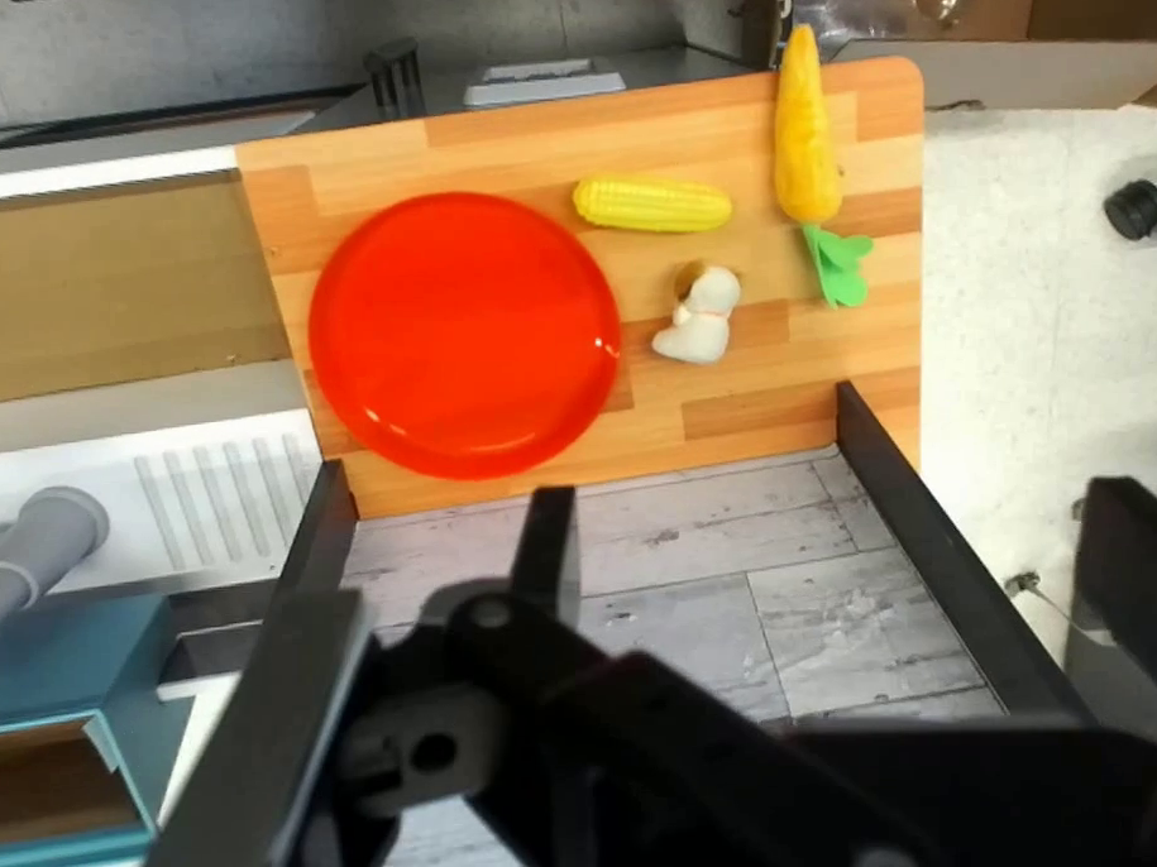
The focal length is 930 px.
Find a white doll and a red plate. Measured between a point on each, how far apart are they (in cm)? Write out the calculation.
White doll: at (699, 334), depth ≈ 56.2 cm
Red plate: at (465, 336), depth ≈ 57.1 cm
Offset in the image plane ≈ 14.4 cm
Depth offset = 57.1 - 56.2 = 0.9 cm
Total distance = sqrt(offset in the image plane^2 + depth offset^2) = sqrt(14.4^2 + 0.9^2) = 14.4 cm
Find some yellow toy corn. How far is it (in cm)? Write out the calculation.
Location: (653, 205)
Edge pixels: (571, 197), (732, 211)
Apparent size = sqrt((732 - 571)^2 + (211 - 197)^2) = 162 px
Real size ≈ 9.3 cm
Distance = focal length * real size / apparent size = 930 * 9.3 / 162 = 53.4 cm
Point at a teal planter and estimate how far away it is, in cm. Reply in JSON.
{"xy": [94, 647], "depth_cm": 53.0}
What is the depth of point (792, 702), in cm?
43.4
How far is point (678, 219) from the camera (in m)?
0.533
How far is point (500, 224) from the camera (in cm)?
54.3
